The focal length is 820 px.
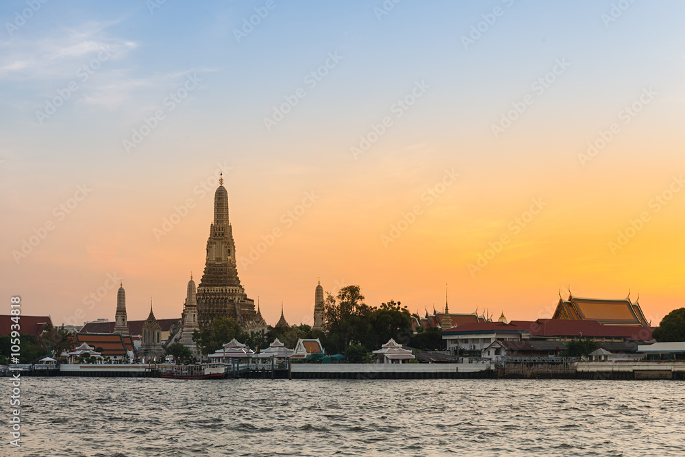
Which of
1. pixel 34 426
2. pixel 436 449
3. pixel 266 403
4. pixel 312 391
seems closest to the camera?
pixel 436 449

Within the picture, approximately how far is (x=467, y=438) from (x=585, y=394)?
25.4m

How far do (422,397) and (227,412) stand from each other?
50.4 ft

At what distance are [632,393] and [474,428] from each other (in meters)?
24.7

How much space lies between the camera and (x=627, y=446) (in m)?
34.4

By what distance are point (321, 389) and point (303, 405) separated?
1540 cm

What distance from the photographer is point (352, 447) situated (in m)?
34.7

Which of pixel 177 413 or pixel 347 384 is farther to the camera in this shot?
pixel 347 384

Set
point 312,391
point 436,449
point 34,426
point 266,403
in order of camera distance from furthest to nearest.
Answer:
1. point 312,391
2. point 266,403
3. point 34,426
4. point 436,449

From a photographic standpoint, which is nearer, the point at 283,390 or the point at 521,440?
the point at 521,440

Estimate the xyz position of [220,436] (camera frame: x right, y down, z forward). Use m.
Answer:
(-5.78, 9.81, 38.62)

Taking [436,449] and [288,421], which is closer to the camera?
[436,449]

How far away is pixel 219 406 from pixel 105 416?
8.38m

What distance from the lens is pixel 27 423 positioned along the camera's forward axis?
43.3 meters

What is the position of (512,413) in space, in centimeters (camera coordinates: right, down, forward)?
(967, 1055, 4659)

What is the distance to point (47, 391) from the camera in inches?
2726

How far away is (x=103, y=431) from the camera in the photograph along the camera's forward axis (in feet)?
131

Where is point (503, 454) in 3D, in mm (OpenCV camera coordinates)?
(6441, 9025, 32625)

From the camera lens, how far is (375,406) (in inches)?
2026

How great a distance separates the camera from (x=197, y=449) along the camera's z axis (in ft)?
114

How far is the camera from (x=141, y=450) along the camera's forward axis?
1345 inches

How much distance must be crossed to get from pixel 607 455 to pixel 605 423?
396 inches

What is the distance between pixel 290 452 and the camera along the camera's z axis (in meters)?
33.6
